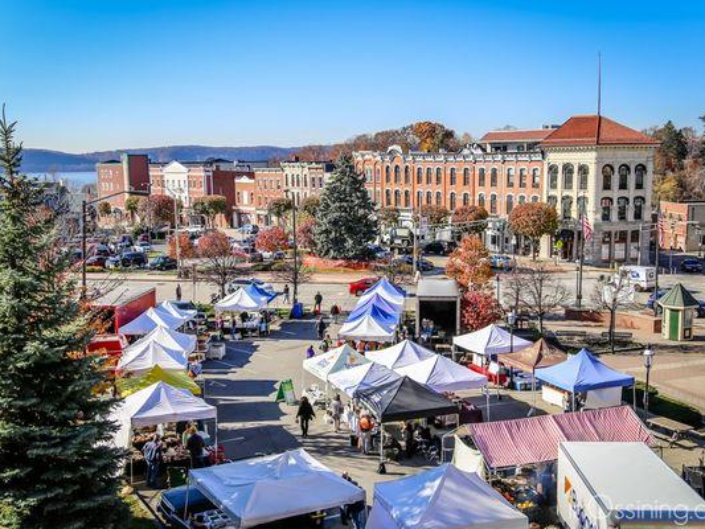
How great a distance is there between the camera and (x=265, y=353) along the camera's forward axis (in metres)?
31.6

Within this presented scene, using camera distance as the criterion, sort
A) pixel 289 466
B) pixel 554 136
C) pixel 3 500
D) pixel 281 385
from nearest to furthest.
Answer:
pixel 3 500 → pixel 289 466 → pixel 281 385 → pixel 554 136

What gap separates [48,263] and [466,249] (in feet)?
93.0

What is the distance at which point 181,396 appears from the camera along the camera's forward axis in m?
19.3

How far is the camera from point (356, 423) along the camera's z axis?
70.0 feet

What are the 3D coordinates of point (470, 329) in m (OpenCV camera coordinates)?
(4.92, 2.74, 31.05)

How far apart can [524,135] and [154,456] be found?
66.6 metres

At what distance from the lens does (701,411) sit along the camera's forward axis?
78.8 ft

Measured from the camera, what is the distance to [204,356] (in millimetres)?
30304

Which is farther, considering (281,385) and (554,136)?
(554,136)

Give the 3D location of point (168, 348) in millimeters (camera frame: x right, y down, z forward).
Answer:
(-6146, 2809, 24898)

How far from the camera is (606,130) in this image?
62.7 m

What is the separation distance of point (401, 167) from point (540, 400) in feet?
179

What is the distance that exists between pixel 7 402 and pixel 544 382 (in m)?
17.5

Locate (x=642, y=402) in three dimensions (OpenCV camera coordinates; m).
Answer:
(9.47, 4.52, 24.24)

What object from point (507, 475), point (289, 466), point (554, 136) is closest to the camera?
point (289, 466)

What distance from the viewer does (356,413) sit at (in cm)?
2169

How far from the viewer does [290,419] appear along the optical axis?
23028 millimetres

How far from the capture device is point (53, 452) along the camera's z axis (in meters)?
12.0

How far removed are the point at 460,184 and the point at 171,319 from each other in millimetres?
46767

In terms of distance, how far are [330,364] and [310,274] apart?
25721 millimetres

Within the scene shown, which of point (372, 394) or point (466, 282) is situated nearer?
point (372, 394)

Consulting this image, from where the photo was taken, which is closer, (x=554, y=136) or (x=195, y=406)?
(x=195, y=406)
